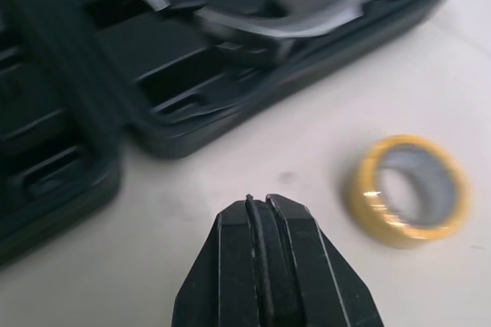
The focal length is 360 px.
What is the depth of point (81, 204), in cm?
11.9
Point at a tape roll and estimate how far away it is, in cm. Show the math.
Position in the image: (432, 172)
Edges: (358, 168), (463, 220)
Apparent span = sqrt((463 - 358)^2 + (220 - 168)^2) = 117 px
True span: about 4.4 cm
Distance from the camera = focal length * true span / apparent span = 360 * 4.4 / 117 = 13.5 cm
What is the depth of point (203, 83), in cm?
14.8
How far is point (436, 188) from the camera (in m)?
0.139
